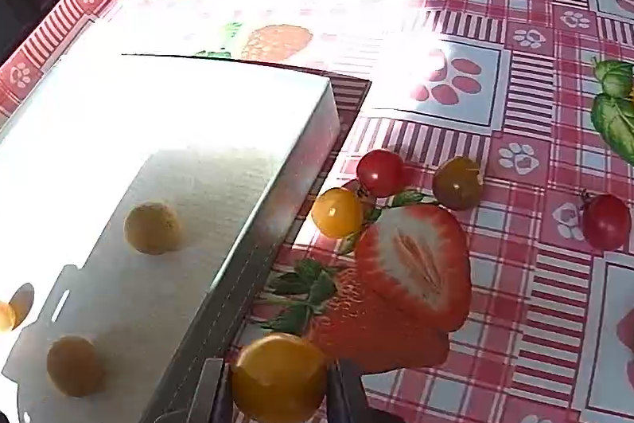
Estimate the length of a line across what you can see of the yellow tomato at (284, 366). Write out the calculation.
Real span ≈ 2.4 cm
Edges: (261, 422), (297, 337)
Apparent span = √((297 - 261)² + (422 - 337)²) = 92 px
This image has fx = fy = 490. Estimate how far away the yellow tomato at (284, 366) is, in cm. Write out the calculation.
Depth = focal length · real span / apparent span = 490 · 2.4 / 92 = 12.8 cm
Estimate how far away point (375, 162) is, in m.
0.204
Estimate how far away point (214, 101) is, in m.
0.266
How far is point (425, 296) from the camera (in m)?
0.189
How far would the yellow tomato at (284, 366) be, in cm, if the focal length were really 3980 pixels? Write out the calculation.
Depth = focal length · real span / apparent span = 3980 · 2.4 / 92 = 103.8 cm
